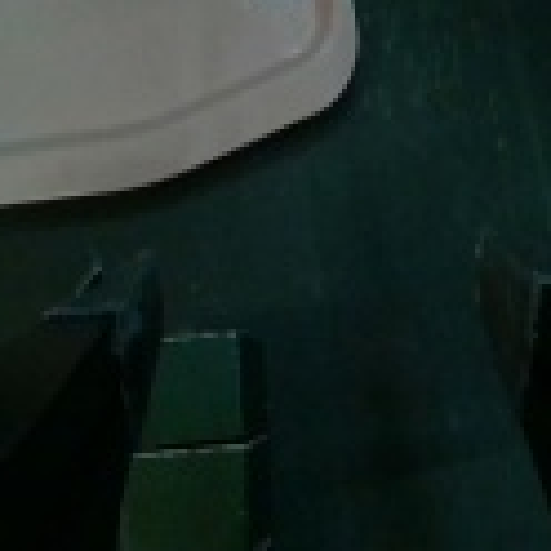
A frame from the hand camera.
What's the distance to the spot at (268, 304) from the camera position?
=> 23.1 cm
The spot at (286, 428) closer than 39 cm to the lens? Reply YES or NO.
=> YES
What distance separates the spot at (451, 211) from the camera?
=> 22.6 cm
How far is the spot at (437, 335) from me, looking through this camera?
=> 22.1 cm
